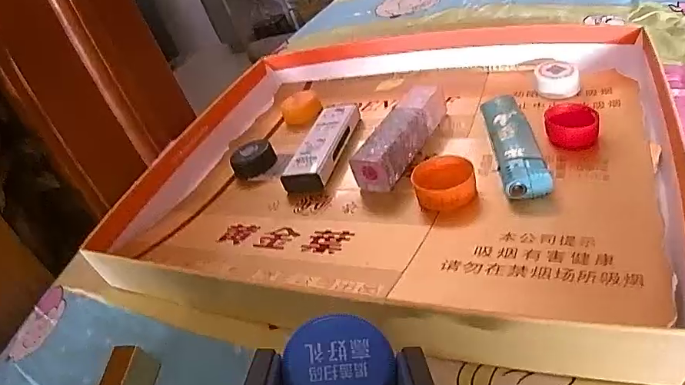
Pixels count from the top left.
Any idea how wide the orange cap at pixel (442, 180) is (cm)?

3.0 centimeters wide.

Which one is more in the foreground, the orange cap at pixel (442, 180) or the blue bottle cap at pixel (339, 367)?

The blue bottle cap is closer to the camera.

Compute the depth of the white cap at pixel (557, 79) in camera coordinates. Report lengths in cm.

I'd estimate 25.0 centimeters.

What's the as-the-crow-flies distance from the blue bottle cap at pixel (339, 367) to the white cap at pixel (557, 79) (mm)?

It comes to 227 millimeters.

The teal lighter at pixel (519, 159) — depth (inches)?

Approximately 8.1 inches.

